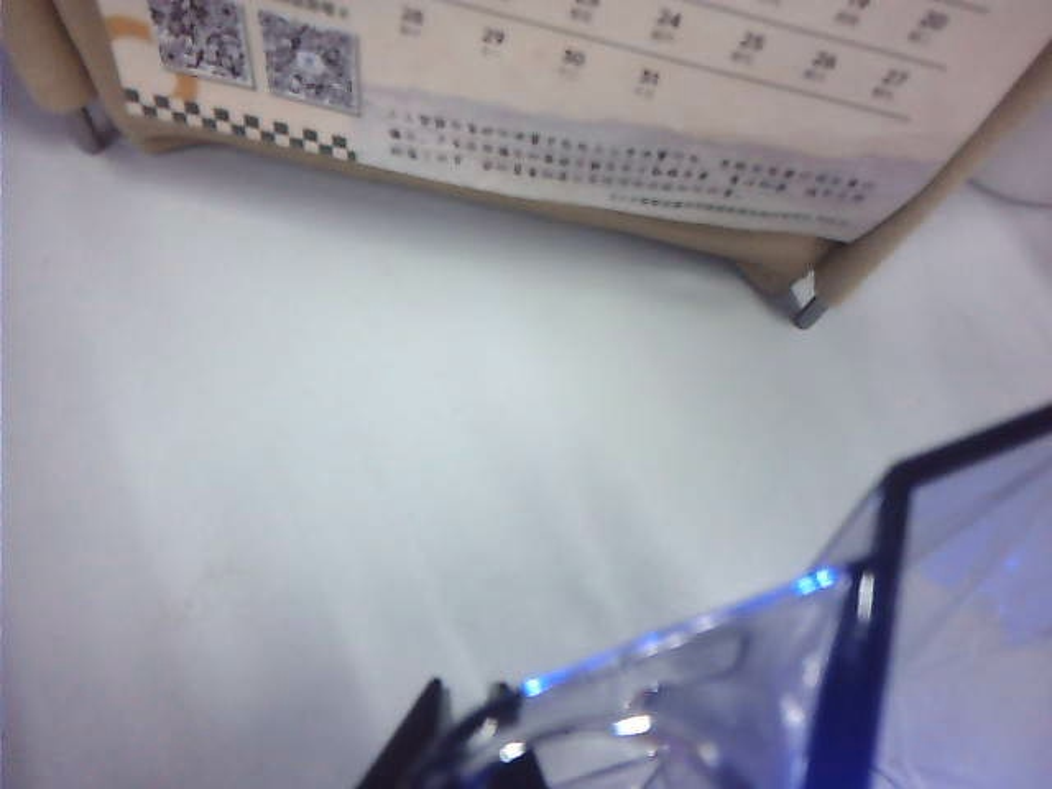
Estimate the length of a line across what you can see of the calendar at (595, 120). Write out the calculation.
Real span: about 16.3 cm
Edges: (161, 120), (982, 120)
Apparent span = 982 - 161 = 821 px
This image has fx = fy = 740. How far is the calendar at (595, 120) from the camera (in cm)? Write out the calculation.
Depth = focal length * real span / apparent span = 740 * 16.3 / 821 = 14.7 cm
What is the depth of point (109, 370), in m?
0.168
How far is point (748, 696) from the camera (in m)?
0.168
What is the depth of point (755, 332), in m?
0.201
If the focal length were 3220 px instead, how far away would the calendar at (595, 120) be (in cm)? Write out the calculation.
Depth = focal length * real span / apparent span = 3220 * 16.3 / 821 = 63.9 cm
